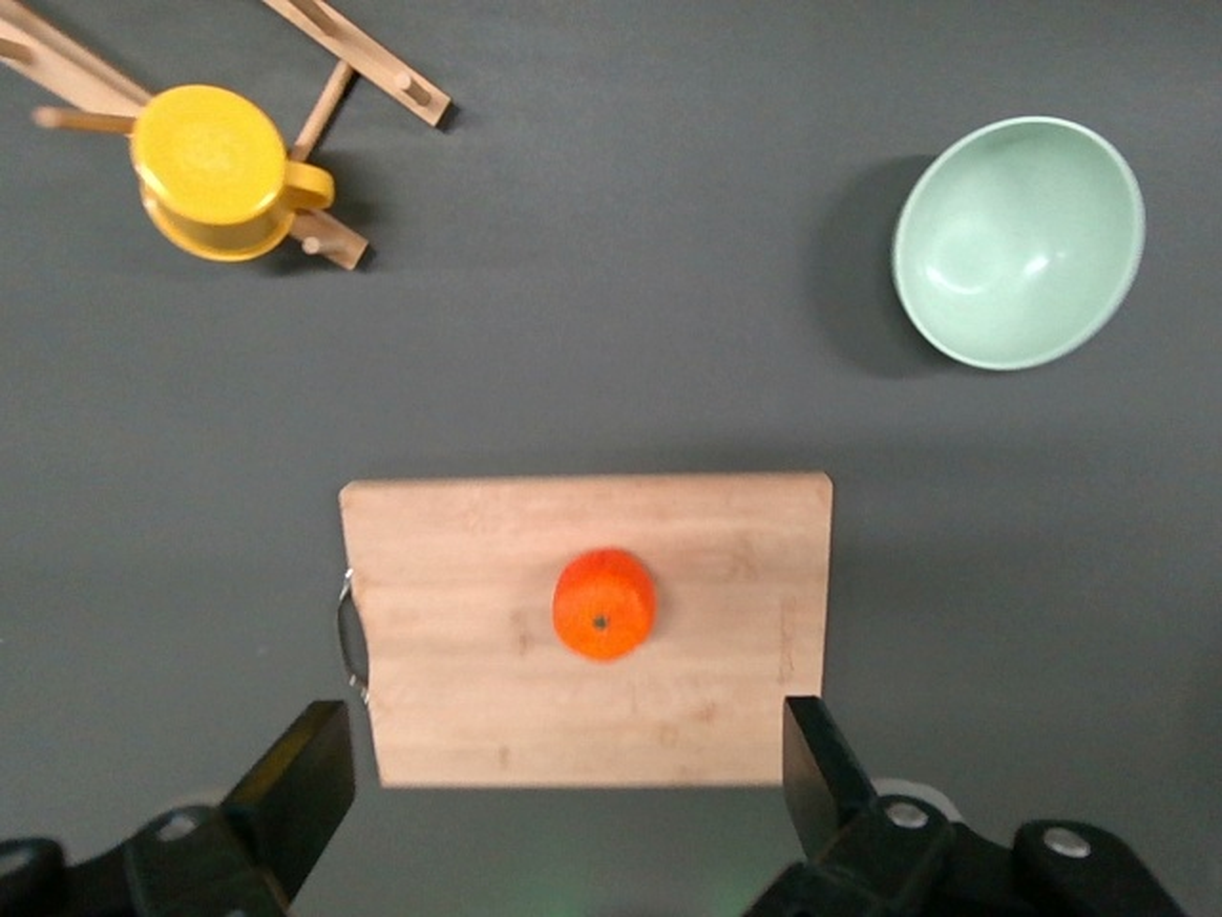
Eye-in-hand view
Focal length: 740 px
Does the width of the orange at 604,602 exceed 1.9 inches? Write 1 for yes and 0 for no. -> 1
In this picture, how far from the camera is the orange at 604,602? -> roughly 45.5 centimetres
